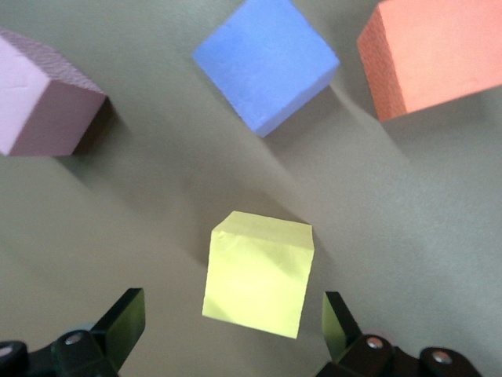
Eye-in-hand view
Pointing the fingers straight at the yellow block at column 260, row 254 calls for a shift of 1.5 centimetres to the right and 2.2 centimetres up.
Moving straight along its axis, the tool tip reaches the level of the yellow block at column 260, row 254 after 2.3 centimetres.
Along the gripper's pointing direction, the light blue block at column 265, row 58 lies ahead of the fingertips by 1.7 centimetres.
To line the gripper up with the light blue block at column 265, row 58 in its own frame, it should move 1.7 centimetres to the right and 13.6 centimetres up.
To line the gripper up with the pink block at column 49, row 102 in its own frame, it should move 12.7 centimetres to the left and 11.9 centimetres up.
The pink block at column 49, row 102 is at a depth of 20.3 centimetres.
